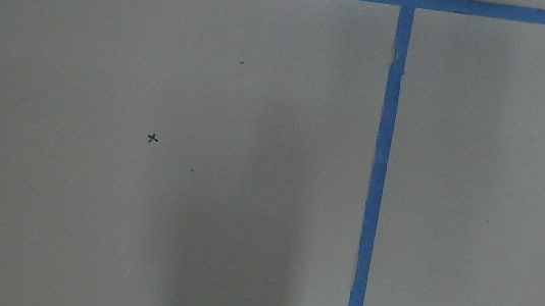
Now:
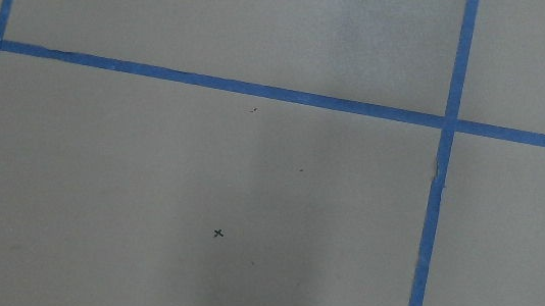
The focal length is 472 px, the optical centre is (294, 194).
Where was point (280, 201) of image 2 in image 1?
[219, 99]
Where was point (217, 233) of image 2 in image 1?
[151, 138]
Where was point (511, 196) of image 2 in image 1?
[480, 80]
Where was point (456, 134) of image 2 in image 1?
[417, 11]
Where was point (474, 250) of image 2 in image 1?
[437, 143]
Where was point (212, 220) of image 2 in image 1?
[145, 124]
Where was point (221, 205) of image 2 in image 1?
[154, 106]
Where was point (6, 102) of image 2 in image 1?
out of view
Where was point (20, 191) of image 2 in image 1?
out of view
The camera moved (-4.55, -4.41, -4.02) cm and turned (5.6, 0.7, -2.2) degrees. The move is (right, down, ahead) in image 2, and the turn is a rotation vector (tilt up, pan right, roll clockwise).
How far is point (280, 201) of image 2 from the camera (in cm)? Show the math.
In image 1: (219, 99)
Lens distortion: small
Corrected for the turn = (219, 99) rotated by (-5.6, -0.7, 2.2) degrees = (217, 143)
Disparity in x = 217 - 280 = -63 px
Pixels from centre = 217 - 294 = -77 px
Depth = (focal length * move right - pixels from centre * move ahead) / disparity = (472 * (-4.55) - (-77) * (-4.02)) / (-63) = (-2147.6 - 309.54) / (-63) = -2457.14 / (-63) = 39.0 cm
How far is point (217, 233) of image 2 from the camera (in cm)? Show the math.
In image 1: (151, 138)
Lens distortion: small
Corrected for the turn = (151, 138) rotated by (-5.6, -0.7, 2.2) degrees = (147, 179)
Disparity in x = 147 - 217 = -70 px
Pixels from centre = 147 - 294 = -147 px
Depth = (focal length * move right - pixels from centre * move ahead) / disparity = (472 * (-4.55) - (-147) * (-4.02)) / (-70) = (-2147.6 - 590.94) / (-70) = -2738.54 / (-70) = 39.1 cm
